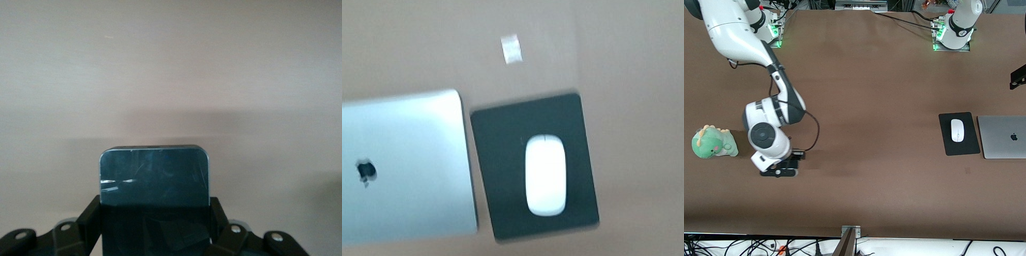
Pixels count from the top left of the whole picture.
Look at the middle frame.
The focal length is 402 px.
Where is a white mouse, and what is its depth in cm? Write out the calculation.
Location: (546, 175)
Edge pixels: (546, 135), (546, 216)
Apparent span = 216 - 135 = 81 px
True span ≈ 12.1 cm
Depth = focal length * true span / apparent span = 402 * 12.1 / 81 = 60.1 cm
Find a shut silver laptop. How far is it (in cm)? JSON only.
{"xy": [366, 168], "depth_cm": 59.3}
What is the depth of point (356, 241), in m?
0.62
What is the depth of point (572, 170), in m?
0.59
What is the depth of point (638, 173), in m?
0.59
